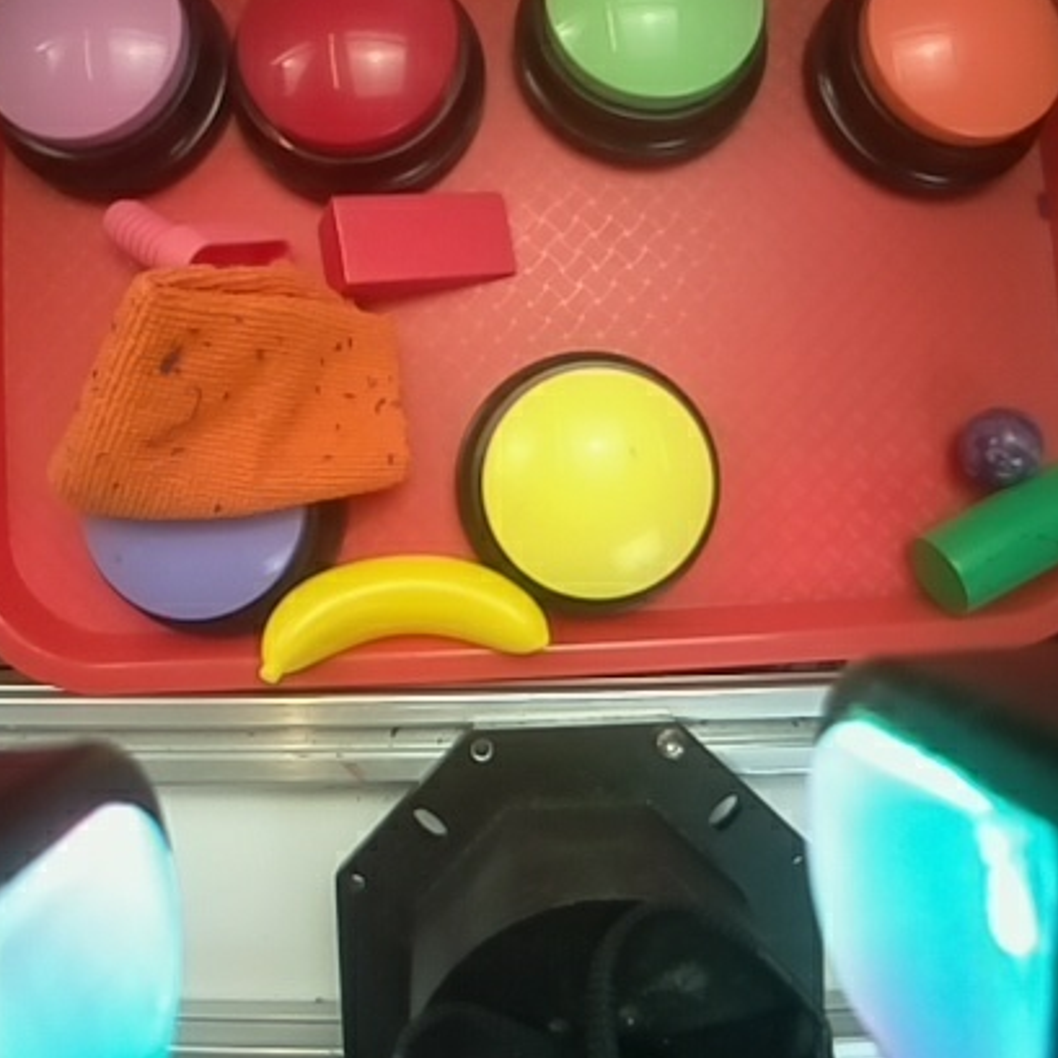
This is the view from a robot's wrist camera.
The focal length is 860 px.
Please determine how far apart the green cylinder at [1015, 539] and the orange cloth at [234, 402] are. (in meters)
0.247 m
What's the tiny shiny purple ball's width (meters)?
0.027 m
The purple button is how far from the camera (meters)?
0.278 m
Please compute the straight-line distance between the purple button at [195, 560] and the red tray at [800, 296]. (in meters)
0.230 m
